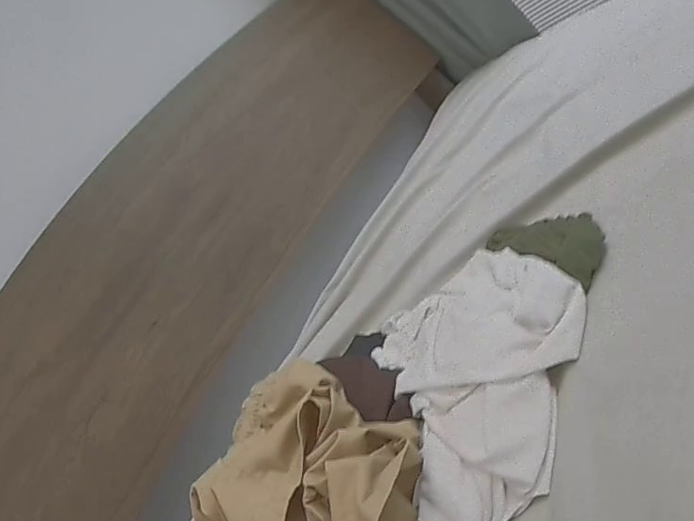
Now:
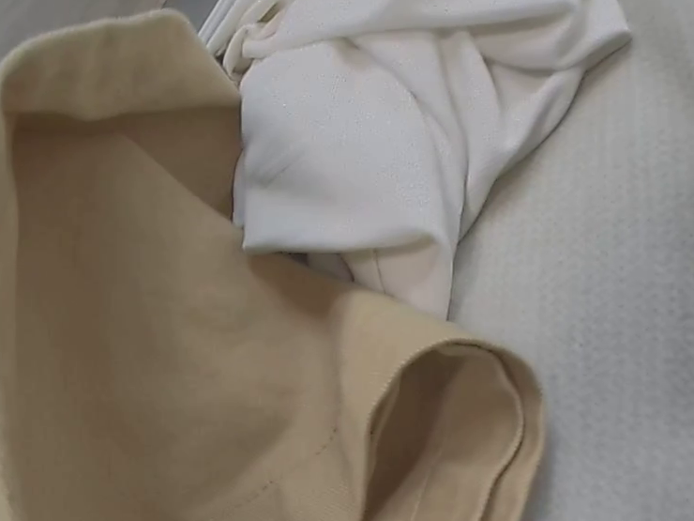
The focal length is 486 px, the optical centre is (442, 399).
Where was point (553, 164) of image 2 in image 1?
out of view
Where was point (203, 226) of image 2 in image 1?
[408, 513]
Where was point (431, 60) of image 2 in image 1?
[487, 482]
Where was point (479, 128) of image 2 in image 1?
[497, 511]
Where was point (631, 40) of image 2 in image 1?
[548, 496]
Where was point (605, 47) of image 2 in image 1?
[540, 496]
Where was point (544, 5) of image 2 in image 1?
[523, 480]
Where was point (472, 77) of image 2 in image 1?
[498, 493]
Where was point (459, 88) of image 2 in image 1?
[494, 495]
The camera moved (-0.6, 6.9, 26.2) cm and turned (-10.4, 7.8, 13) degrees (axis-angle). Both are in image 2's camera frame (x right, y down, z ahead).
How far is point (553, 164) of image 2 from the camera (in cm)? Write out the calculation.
Match in image 1: out of view, so can't triangulate
Depth by eye ≈ 9.2 cm
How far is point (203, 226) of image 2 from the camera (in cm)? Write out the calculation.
Match in image 1: (408, 513)
Lens distortion: too large to triangulate
Depth by eye ≈ 10.3 cm
